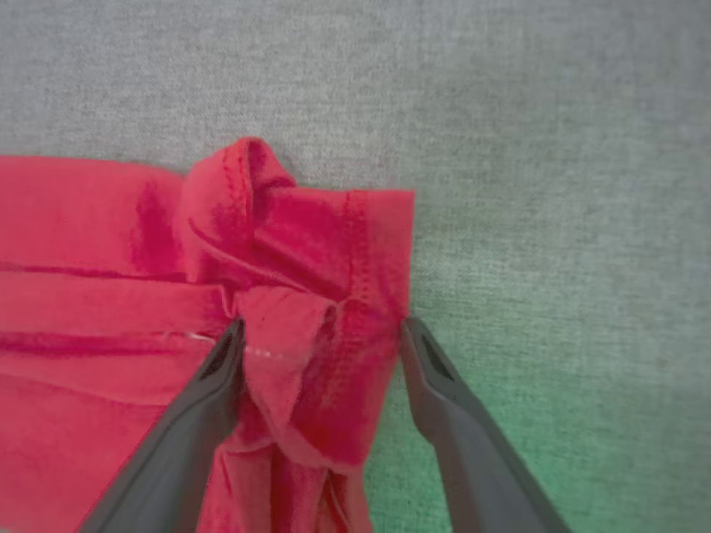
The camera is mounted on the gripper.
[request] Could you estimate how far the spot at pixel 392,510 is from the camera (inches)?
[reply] I'd estimate 4.0 inches.
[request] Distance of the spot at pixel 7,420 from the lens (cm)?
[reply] The spot at pixel 7,420 sits about 11.2 centimetres away.
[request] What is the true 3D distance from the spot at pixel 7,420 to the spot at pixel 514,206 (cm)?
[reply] Approximately 17.9 centimetres.
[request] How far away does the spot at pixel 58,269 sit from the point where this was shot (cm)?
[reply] Depth: 11.2 centimetres.
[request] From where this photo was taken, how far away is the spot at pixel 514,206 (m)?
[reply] It's 0.104 metres away.
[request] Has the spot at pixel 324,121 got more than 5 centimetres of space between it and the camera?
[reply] yes
